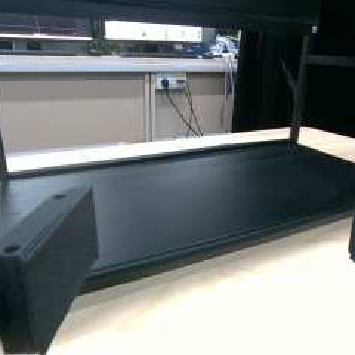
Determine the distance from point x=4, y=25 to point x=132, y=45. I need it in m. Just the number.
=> 0.594
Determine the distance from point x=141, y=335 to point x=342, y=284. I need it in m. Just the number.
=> 0.146
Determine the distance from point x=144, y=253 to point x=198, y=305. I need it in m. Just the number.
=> 0.053
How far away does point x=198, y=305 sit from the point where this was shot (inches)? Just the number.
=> 8.1
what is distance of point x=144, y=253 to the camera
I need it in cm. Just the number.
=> 23.1
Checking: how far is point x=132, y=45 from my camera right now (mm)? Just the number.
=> 1741
